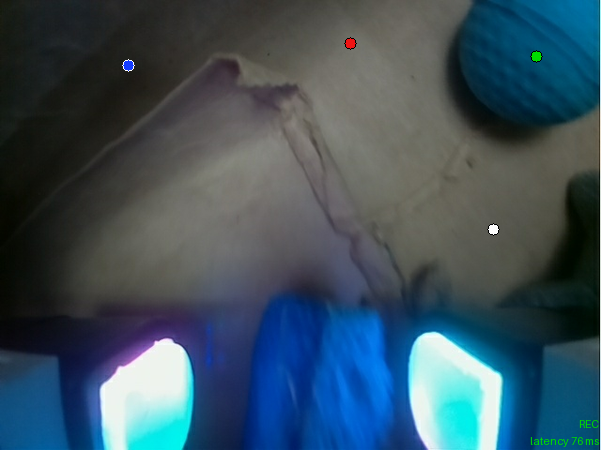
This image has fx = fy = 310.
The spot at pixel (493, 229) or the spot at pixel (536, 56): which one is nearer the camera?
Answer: spot at pixel (536, 56)
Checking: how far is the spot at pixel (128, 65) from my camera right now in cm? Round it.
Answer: 8
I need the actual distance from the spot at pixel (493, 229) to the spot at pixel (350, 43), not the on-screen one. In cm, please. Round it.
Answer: 7
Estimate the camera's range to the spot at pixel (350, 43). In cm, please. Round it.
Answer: 9
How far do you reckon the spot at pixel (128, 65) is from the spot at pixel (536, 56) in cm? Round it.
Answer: 10
